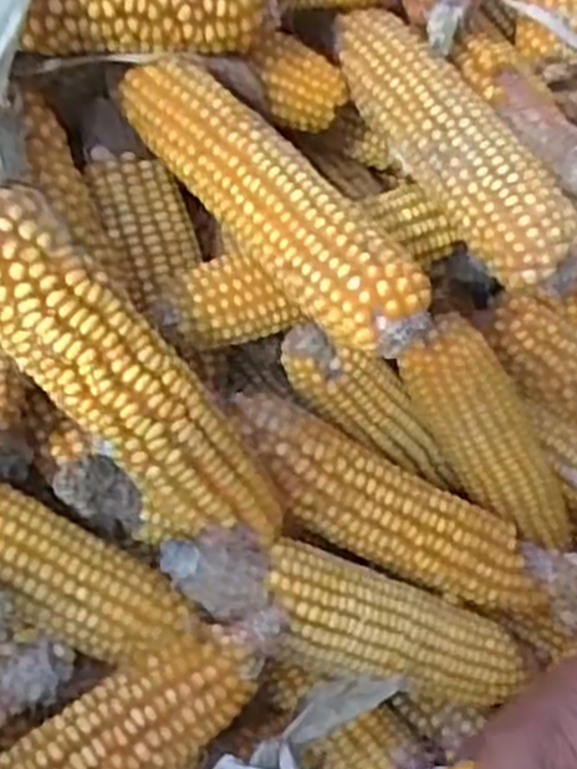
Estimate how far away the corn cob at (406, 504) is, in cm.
46.6
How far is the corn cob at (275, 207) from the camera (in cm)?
41.8
